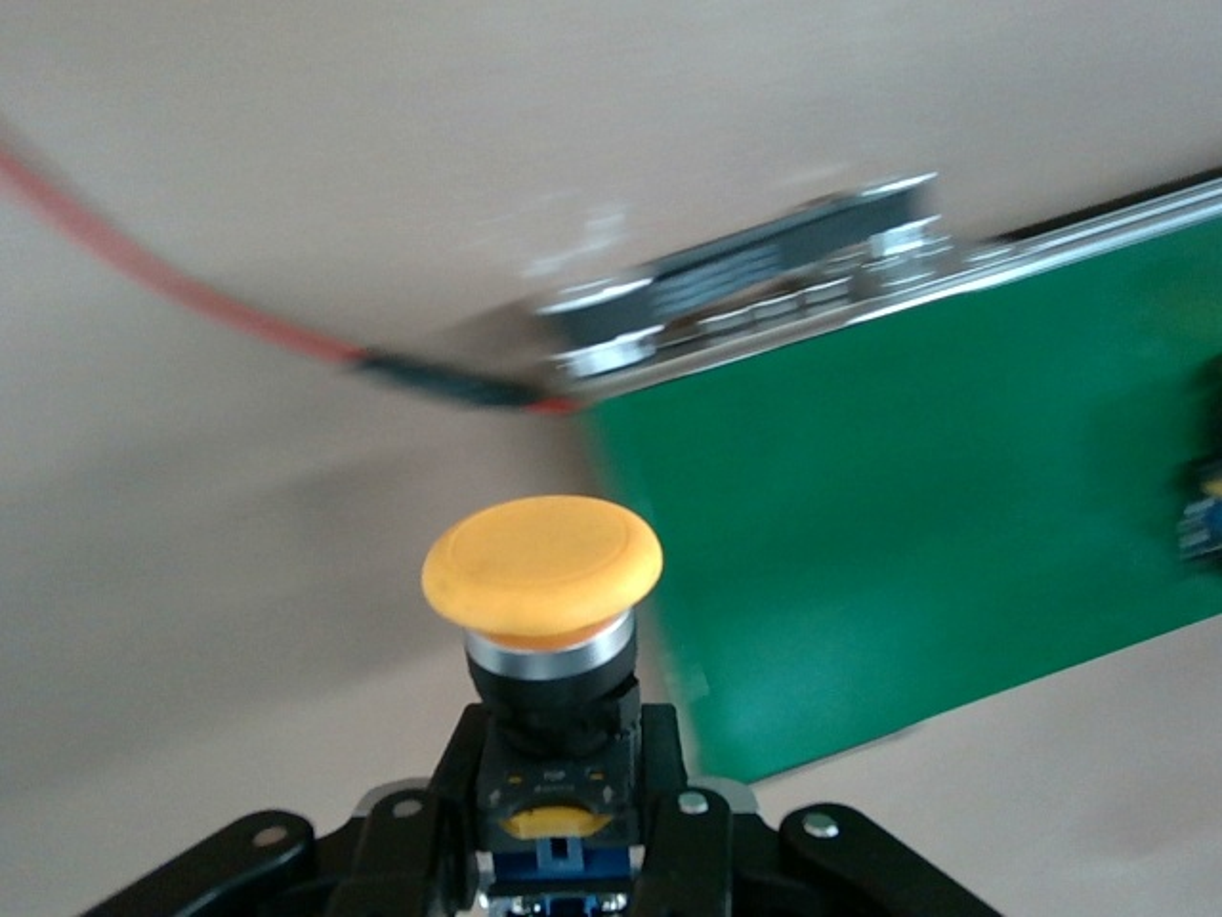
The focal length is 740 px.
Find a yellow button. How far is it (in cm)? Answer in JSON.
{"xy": [537, 568], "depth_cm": 11.1}
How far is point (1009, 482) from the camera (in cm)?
22.7
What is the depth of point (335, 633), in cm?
28.3
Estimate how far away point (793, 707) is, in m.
0.246
